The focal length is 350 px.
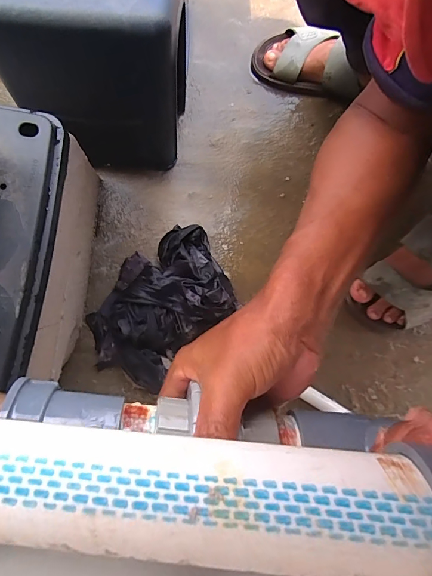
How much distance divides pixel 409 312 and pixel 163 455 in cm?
49.6

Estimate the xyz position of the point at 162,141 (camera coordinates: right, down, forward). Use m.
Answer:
(-0.074, -0.203, 0.447)

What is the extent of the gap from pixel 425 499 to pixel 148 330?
0.378 meters

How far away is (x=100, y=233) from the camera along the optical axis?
1.675ft

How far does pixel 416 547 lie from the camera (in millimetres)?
116

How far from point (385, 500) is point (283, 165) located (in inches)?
19.93

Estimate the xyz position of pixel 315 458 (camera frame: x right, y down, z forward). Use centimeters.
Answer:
(3.0, 5.0, 12.7)

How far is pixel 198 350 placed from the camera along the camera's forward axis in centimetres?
24.3

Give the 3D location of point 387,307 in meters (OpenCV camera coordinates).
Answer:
(0.235, 0.017, 0.539)

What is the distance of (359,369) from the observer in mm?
562

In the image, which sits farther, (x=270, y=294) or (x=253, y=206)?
(x=253, y=206)

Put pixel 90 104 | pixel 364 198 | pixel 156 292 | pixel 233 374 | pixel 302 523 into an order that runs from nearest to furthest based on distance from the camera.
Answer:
pixel 302 523, pixel 233 374, pixel 364 198, pixel 90 104, pixel 156 292

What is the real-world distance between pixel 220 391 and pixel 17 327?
19.1 centimetres

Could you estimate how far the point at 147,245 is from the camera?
519 millimetres

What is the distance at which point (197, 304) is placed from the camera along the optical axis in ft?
1.588

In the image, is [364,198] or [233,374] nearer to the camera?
[233,374]

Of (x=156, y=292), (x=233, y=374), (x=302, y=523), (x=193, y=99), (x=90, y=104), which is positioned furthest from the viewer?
(x=193, y=99)

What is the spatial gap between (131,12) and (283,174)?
353 millimetres

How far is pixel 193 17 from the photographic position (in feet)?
1.720

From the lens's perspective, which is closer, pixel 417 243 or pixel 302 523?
pixel 302 523

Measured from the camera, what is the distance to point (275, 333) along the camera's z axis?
225 mm

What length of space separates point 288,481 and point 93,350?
0.439 meters

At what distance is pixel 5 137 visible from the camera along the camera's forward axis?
28.2cm
